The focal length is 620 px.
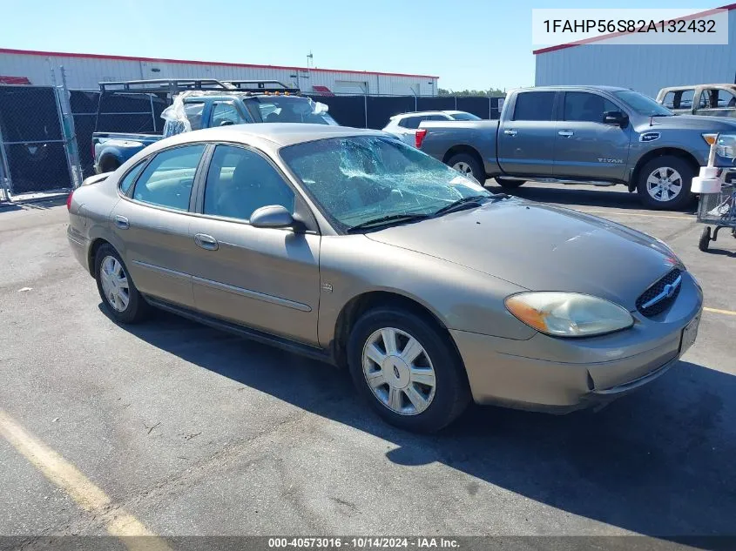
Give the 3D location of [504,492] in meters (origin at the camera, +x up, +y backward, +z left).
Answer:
(-0.99, -2.86, -0.63)

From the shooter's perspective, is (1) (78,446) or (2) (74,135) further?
(2) (74,135)

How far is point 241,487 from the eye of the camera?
116 inches

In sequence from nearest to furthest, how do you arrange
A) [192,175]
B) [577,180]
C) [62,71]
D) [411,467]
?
[411,467]
[192,175]
[577,180]
[62,71]

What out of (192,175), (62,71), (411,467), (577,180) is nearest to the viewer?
(411,467)

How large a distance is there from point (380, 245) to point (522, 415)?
1.27 metres

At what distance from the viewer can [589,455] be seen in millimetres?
3109

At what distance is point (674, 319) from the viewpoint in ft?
10.2

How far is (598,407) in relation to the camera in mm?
3023

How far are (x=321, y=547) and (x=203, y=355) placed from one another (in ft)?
7.46

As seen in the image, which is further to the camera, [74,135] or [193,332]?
[74,135]

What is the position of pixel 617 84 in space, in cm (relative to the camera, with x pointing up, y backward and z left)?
(877, -2867, -1149)

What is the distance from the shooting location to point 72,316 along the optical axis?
5.50 m

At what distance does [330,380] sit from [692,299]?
7.16 feet

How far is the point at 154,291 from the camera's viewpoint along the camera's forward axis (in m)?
4.62

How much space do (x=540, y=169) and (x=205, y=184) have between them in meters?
7.49

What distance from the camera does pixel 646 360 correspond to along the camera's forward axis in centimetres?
292

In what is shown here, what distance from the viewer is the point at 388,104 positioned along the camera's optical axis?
23.4 meters

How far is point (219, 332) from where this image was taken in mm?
5016

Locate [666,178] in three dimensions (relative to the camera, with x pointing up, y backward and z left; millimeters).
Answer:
(1436, -9266, -4438)

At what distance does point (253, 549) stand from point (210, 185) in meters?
2.45

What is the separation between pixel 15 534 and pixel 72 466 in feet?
1.69
